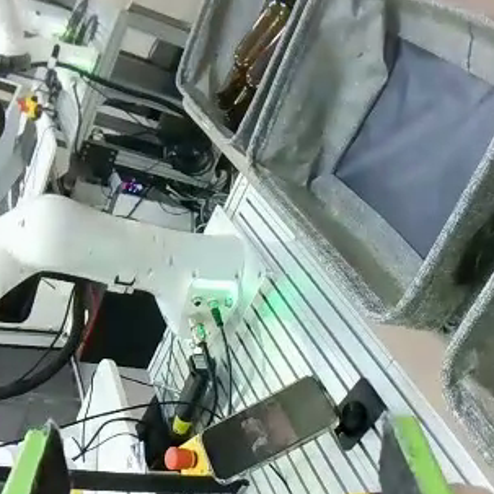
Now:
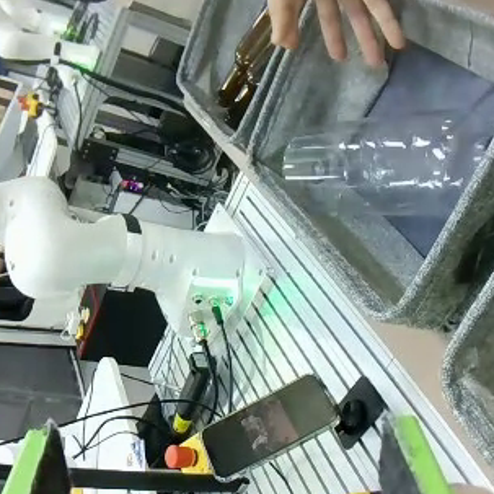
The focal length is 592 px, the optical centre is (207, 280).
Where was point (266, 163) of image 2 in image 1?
[266, 165]
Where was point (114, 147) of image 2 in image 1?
[113, 149]
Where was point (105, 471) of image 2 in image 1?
[104, 473]
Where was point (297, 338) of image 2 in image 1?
[296, 340]
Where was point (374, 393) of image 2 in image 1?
[373, 395]
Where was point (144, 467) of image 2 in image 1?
[143, 468]
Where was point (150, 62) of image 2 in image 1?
[149, 64]
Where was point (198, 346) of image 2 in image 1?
[197, 348]
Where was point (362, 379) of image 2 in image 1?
[362, 380]
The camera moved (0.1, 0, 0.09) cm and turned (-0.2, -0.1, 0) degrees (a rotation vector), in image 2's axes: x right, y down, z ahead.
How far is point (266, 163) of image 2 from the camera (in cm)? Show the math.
In image 1: (266, 165)
Lens distortion: small
Corrected for the turn = (266, 165) rotated by (0.2, 0.1, 0) degrees = (267, 163)
Parallax in x = 267 − 266 = 1 px, too small to triangulate
Depth by eye ≈ 61.2 cm
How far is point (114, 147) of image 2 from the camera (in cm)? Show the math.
In image 1: (113, 149)
Lens distortion: small
Corrected for the turn = (113, 149) rotated by (0.2, 0.1, 0) degrees = (114, 147)
Parallax in x = 114 − 114 = 0 px, too small to triangulate
Depth by eye ≈ 237.0 cm
